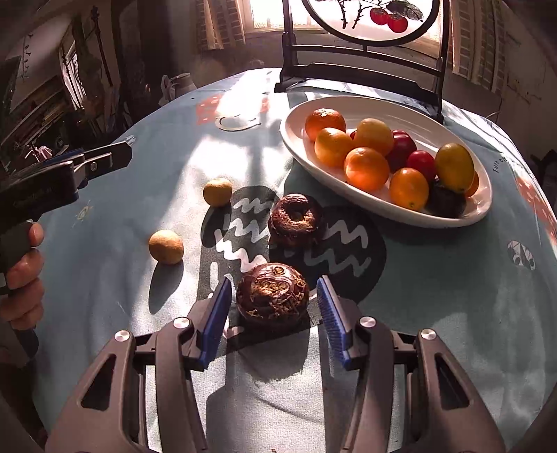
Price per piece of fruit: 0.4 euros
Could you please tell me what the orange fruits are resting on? The orange fruits are resting on a white oval plate.
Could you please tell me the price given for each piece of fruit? 0.4 euros
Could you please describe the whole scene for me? A sunlit table with a patterned blue-grey cloth holds a white plate of orange, yellow and red fruits. Two dark brown wrinkled round items and two small tan round items lie on the cloth, with a gripper reaching in from the bottom. A hand holding a dark device is visible at the left, and a dark-framed chair stands behind the table.
How far back from the lens is the white oval plate at (400, 113)? (Unit: m) 0.257 m
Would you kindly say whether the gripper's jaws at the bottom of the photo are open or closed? The gripper's jaws are open, with a gap between the two fingertips.
